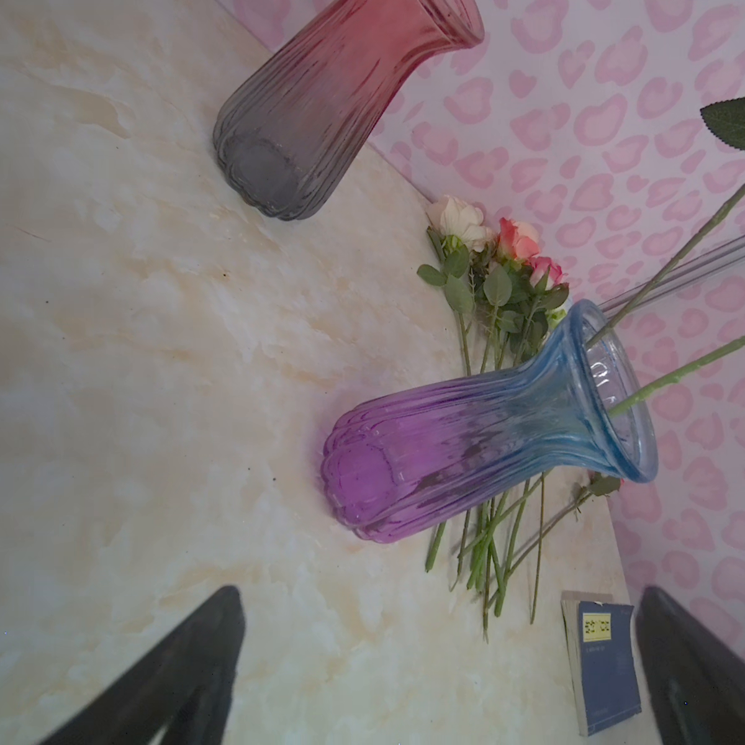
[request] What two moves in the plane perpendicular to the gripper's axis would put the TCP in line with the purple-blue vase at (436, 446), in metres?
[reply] right: 0.004, down: 0.073
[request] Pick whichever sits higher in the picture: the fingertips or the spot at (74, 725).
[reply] the fingertips
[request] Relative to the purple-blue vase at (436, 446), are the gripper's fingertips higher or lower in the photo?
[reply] lower
